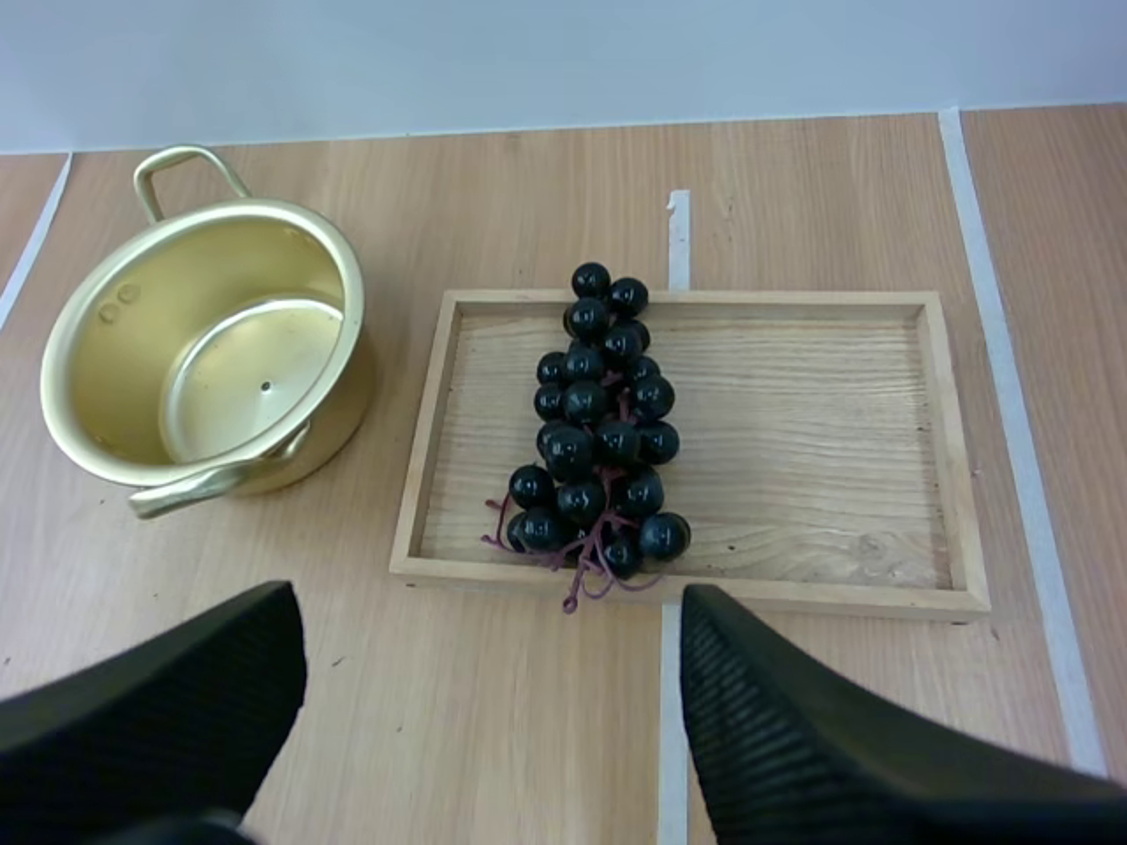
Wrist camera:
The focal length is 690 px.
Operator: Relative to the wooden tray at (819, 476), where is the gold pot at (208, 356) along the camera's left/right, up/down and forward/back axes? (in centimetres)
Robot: left: 33.7 / up: 6.6 / forward: 8.4
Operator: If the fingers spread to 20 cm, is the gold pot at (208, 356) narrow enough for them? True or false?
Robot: True
